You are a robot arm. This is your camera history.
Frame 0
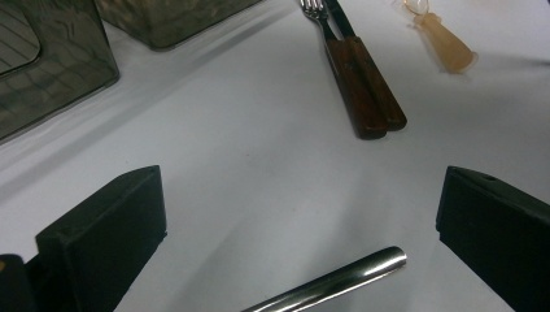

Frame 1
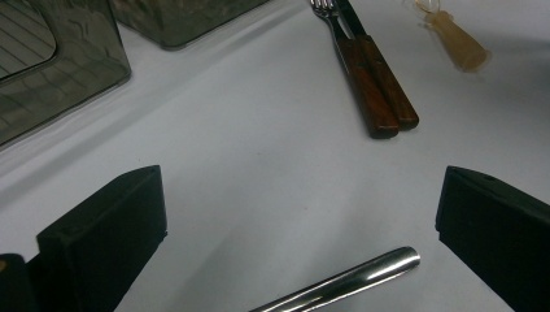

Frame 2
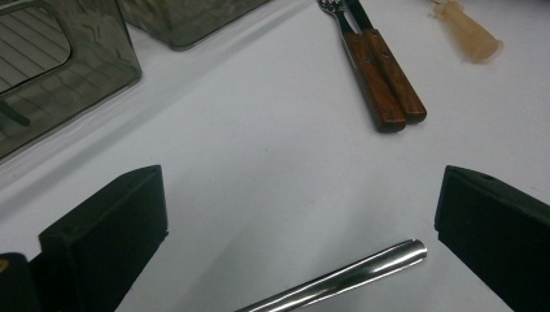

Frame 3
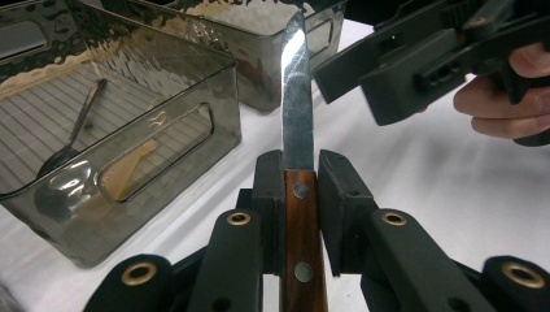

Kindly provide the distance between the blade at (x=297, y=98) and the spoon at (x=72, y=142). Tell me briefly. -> approx 231 mm
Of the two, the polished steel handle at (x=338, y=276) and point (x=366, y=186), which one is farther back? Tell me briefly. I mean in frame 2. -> Point (x=366, y=186), it's more distant.
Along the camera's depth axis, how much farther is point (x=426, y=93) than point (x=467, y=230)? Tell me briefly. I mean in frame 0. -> 143 mm more distance.
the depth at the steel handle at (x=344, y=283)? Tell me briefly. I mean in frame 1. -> Roughly 115 mm from the viewpoint.
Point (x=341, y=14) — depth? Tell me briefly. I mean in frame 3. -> Point (x=341, y=14) sits about 310 mm away.
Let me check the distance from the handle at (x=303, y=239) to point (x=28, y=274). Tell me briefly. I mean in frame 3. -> Straight line: 182 mm.
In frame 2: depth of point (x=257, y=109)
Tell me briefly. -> Roughly 175 mm.
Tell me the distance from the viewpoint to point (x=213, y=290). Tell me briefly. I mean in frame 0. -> Maybe 110 mm.
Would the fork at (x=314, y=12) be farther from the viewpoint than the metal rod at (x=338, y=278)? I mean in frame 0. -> yes
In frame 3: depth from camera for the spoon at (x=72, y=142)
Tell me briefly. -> Roughly 247 mm.
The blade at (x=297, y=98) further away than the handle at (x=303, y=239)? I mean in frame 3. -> yes
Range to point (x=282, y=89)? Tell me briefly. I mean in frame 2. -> It's 188 mm away.
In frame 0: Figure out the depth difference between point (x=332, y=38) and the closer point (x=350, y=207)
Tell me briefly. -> 88 mm.
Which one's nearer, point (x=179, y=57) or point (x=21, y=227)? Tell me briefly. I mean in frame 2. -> Point (x=21, y=227) is the nearer one.
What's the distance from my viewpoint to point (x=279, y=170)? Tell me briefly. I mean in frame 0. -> Estimated at 150 mm.
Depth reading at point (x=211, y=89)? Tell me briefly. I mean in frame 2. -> Close to 183 mm.
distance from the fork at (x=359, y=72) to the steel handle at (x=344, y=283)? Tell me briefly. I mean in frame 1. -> About 138 mm, straight-line.
